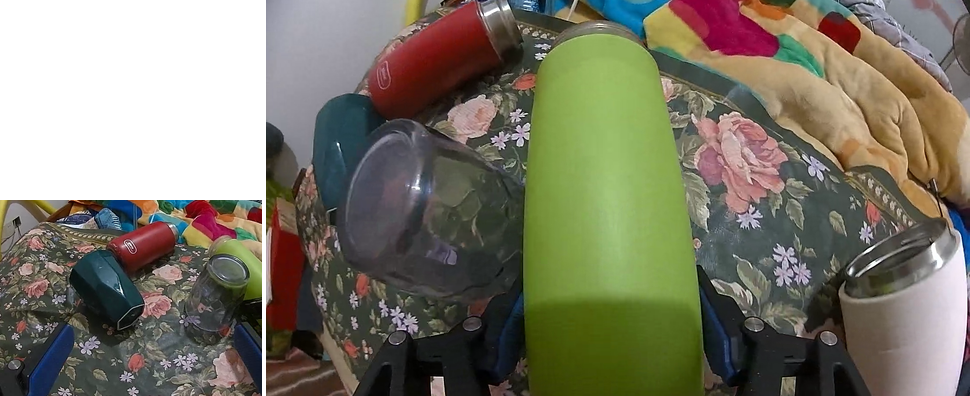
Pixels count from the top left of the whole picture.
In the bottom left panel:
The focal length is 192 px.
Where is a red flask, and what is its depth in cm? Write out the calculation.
Position in the image: (145, 247)
Endpoints: (136, 229), (153, 261)
Apparent size = sqrt((153 - 136)^2 + (261 - 229)^2) = 36 px
Physical size: about 5.8 cm
Depth = focal length * physical size / apparent size = 192 * 5.8 / 36 = 30.9 cm
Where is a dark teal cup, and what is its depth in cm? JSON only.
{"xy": [107, 287], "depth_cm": 21.2}
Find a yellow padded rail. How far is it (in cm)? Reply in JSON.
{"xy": [5, 210], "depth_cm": 85.8}
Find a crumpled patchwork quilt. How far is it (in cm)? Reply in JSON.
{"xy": [185, 200], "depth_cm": 76.8}
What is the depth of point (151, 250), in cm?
30.2
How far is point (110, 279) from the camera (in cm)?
21.9
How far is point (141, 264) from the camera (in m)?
0.296
